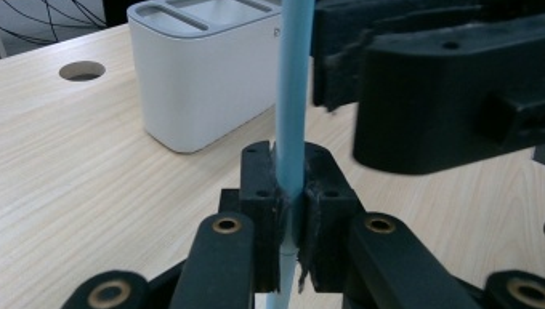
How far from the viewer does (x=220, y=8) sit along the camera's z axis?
1.062 ft

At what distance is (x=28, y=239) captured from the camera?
0.220 metres

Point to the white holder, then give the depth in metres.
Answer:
[205,66], 0.251 metres

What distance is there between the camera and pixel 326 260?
0.081 m

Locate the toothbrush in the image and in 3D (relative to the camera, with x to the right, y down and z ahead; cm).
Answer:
(294, 74), at (0.4, -1.6, 6.8)

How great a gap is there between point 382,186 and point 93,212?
0.779 ft

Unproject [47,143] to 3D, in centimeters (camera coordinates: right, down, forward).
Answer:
(-19.4, -1.0, 28.8)

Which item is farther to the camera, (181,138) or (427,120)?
(181,138)

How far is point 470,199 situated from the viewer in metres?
0.320

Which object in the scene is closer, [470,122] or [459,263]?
[470,122]

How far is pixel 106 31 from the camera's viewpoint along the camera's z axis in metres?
0.468

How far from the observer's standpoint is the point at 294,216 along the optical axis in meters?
0.086

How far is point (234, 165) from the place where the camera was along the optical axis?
0.305 meters

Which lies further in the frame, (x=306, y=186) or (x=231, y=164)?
(x=231, y=164)

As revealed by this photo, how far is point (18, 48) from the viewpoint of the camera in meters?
1.555

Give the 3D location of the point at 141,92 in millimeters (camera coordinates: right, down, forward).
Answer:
(-110, -53, 285)

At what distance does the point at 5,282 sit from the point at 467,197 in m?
0.357

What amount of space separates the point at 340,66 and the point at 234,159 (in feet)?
0.746
